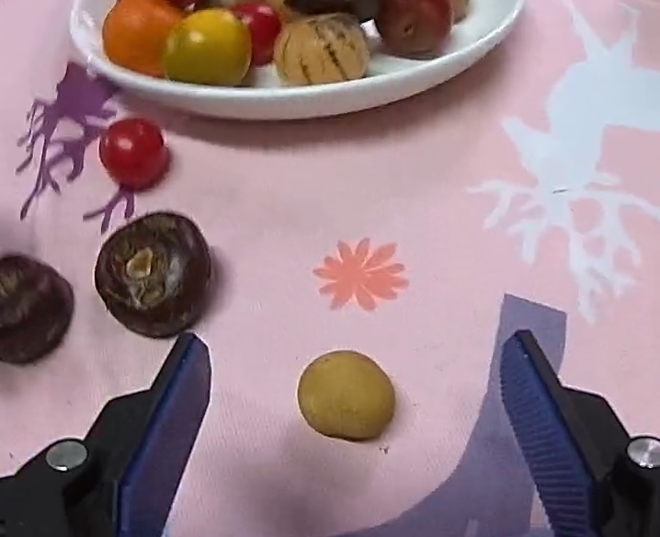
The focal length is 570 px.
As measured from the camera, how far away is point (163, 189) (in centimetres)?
22.7

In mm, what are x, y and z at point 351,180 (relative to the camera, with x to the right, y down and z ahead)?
(9, -35, 226)

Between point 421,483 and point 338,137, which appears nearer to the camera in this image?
point 421,483

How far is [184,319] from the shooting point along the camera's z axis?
0.184 metres

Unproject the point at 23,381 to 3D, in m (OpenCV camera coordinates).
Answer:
(-0.108, 0.043, 0.177)

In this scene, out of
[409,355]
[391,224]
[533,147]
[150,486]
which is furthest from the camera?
[533,147]

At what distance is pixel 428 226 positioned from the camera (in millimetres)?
210

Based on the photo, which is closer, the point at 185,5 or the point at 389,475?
the point at 389,475

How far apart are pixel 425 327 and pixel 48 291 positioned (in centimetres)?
13.0

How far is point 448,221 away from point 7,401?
0.576 ft

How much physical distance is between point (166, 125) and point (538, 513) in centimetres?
21.8

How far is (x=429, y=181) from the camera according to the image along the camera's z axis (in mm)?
224

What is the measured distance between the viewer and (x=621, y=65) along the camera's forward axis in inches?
10.32

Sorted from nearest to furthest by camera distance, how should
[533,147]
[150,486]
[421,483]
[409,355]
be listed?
[150,486] → [421,483] → [409,355] → [533,147]

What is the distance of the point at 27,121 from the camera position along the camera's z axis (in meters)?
0.259

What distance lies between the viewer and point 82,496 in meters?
0.072

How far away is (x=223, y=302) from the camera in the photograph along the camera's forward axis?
0.640 feet

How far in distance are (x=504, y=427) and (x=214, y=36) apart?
0.618ft

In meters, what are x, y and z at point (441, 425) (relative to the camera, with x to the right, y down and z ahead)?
(0.033, 0.048, 0.165)

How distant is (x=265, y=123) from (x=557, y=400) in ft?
0.626

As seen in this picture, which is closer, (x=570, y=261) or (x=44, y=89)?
(x=570, y=261)

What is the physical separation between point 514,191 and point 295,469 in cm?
13.6

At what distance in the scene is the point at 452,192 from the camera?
8.64 inches
